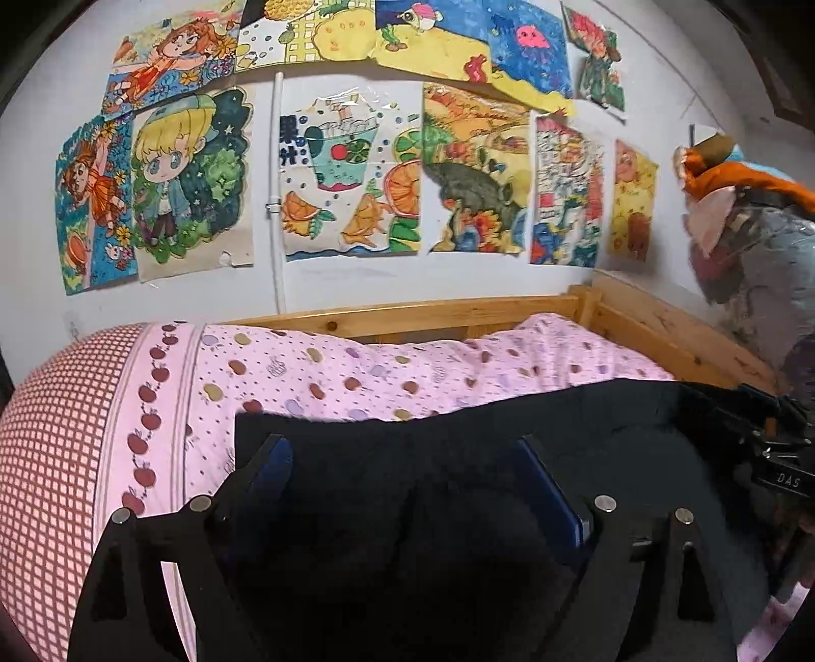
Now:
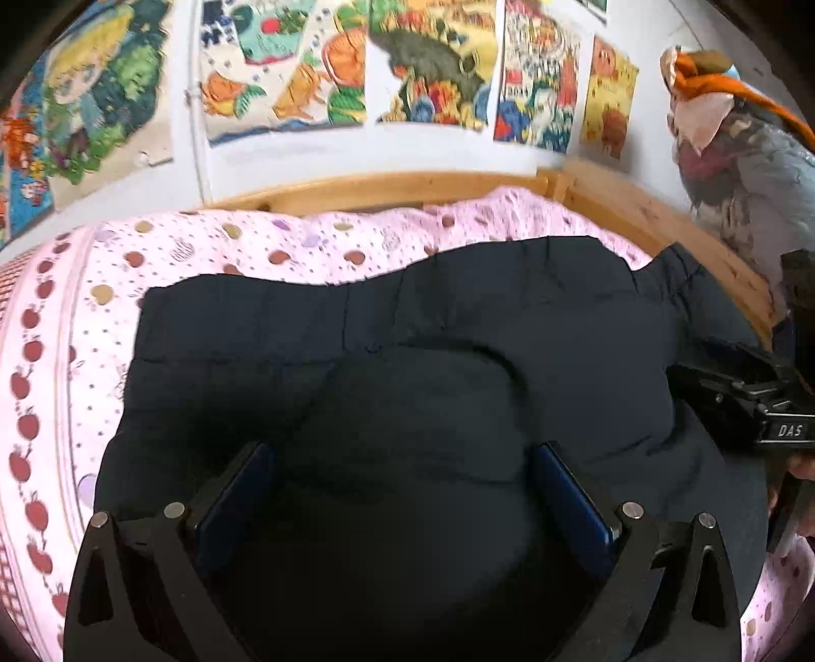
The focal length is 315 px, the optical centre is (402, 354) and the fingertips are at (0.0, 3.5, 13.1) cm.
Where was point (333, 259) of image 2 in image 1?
[394, 388]
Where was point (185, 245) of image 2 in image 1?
[278, 363]
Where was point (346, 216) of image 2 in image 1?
[404, 348]
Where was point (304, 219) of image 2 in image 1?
[370, 347]
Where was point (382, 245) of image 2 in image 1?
[432, 378]
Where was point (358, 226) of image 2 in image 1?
[414, 360]
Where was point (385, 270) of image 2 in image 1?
[434, 401]
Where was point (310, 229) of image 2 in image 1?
[376, 359]
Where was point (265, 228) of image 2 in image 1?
[340, 355]
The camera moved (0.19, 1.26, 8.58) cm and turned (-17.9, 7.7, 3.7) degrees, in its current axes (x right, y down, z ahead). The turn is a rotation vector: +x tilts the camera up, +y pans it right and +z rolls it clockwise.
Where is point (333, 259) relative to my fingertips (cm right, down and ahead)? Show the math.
Same point in image 1: (394, 388)
Lens distortion: too large to triangulate
Depth by eye ≈ 25.9 cm
Right of the camera ≈ -5.9 cm
Down from the camera ≈ -8.2 cm
Offset = (right, down, depth) - fingertips = (-5.9, -8.2, 25.9) - (0.0, 3.5, 13.1) = (-5.9, -11.7, 12.8) cm
Is that point where the fingertips would close? no
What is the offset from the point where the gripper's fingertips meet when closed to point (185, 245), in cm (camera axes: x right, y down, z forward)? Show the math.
Same point in image 1: (278, 363)
Lens distortion: too large to triangulate
Depth by eye ≈ 19.8 cm
Right of the camera ≈ -17.5 cm
Down from the camera ≈ -8.8 cm
Offset = (right, down, depth) - fingertips = (-17.5, -8.8, 19.8) - (0.0, 3.5, 13.1) = (-17.5, -12.3, 6.7) cm
Is that point where the fingertips would close? no
